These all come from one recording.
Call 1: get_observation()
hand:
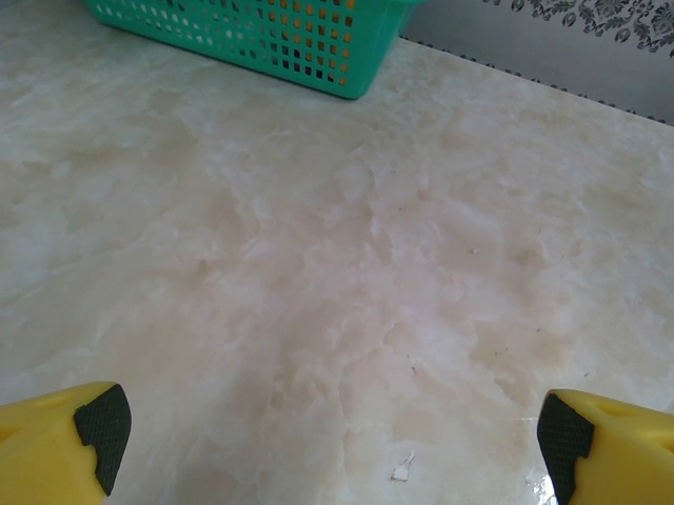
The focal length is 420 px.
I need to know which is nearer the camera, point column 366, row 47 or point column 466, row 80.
Point column 366, row 47, I think.
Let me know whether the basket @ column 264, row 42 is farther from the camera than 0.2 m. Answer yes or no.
yes
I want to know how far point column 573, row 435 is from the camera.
It's about 0.083 m away.
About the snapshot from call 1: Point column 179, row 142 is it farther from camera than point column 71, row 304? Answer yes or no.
yes
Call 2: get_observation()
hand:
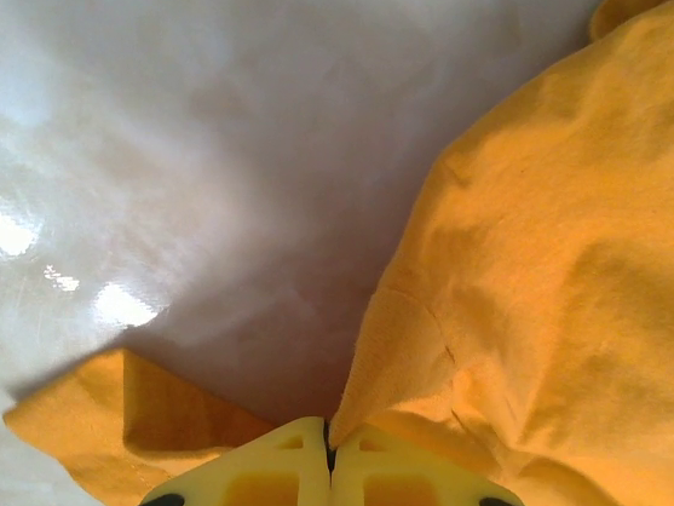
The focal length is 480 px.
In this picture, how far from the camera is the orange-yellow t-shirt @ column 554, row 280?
0.141 m.
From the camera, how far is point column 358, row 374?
The camera is 0.097 m from point column 358, row 374.
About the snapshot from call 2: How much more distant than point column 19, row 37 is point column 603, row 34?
My estimate is 0.034 m.
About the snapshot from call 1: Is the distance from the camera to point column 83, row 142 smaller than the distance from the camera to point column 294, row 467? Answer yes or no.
no
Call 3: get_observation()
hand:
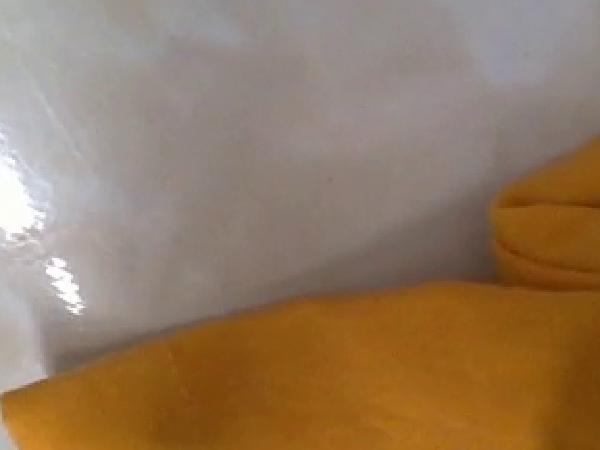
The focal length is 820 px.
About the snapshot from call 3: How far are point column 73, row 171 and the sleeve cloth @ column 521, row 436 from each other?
Approximately 0.064 m.
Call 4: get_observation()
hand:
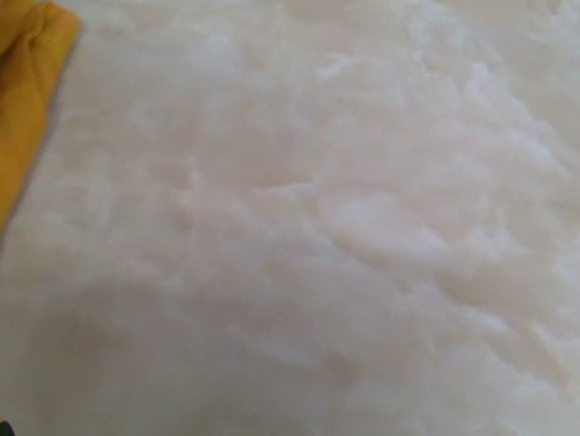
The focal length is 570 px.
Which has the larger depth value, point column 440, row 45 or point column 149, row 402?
Looks like point column 440, row 45.
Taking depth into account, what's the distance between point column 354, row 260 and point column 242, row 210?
Roughly 0.042 m in a straight line.
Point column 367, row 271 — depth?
It's roughly 0.191 m from the lens.
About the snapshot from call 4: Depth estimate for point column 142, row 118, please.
0.211 m, roughly.
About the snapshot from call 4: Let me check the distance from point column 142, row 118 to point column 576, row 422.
It comes to 0.181 m.
